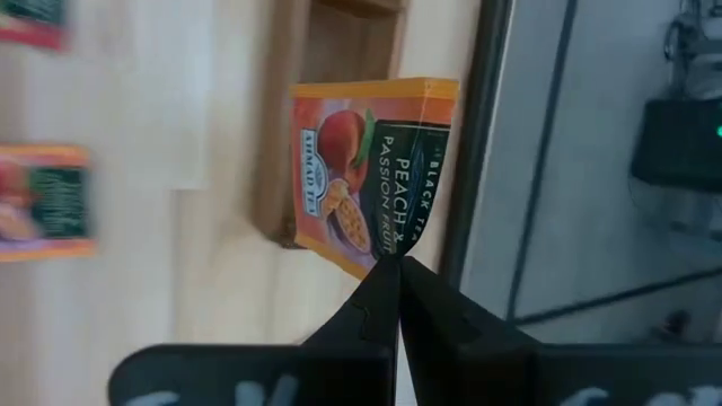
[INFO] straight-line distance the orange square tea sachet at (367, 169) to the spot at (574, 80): 211.9 cm
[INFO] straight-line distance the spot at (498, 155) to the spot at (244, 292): 159.9 cm
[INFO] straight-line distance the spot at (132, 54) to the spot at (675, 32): 294.0 cm
